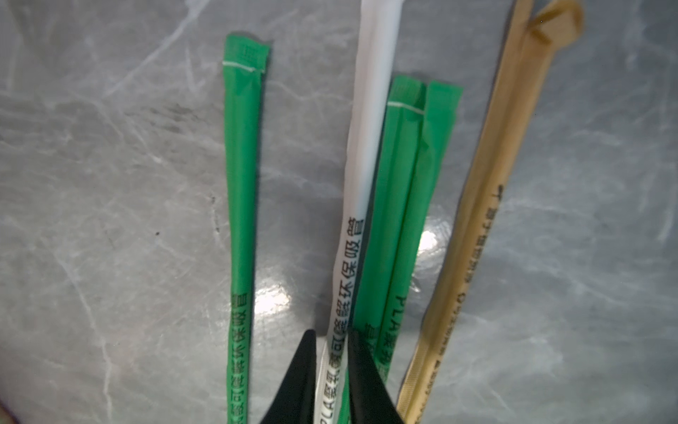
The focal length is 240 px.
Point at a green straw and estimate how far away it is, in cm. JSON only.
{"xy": [245, 55], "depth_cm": 7.4}
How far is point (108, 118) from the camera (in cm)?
8.3
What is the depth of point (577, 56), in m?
0.072
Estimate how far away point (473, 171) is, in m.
0.081
